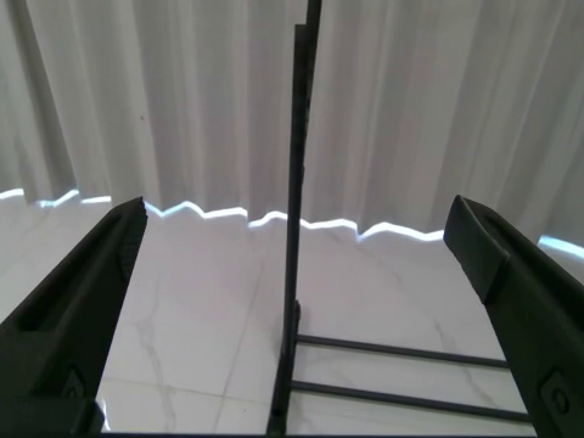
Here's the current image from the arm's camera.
Operator: If I'm looking through this camera, how far away is pixel (x=80, y=140)?
a: 1.38 meters
b: 0.42 meters
c: 0.76 meters
Robot: a: 1.38 meters
Operator: Order pixel (x=454, y=65) and pixel (x=388, y=197) by distance to the camera: which is closest?
a: pixel (x=454, y=65)
b: pixel (x=388, y=197)
Robot: a: pixel (x=454, y=65)
Operator: Is pixel (x=104, y=56) out past 0.6 meters from the camera?
a: No
b: Yes
Robot: b: Yes
Operator: Distance of pixel (x=274, y=202) from the lens?
a: 6.72 meters
b: 3.13 meters
c: 1.46 meters
Robot: c: 1.46 meters
Operator: Pixel (x=318, y=122): less than 1.9 meters from camera?
a: Yes
b: No
Robot: a: Yes
Operator: is the camera less than 3 meters away from pixel (x=414, y=147)
a: No
b: Yes
Robot: b: Yes
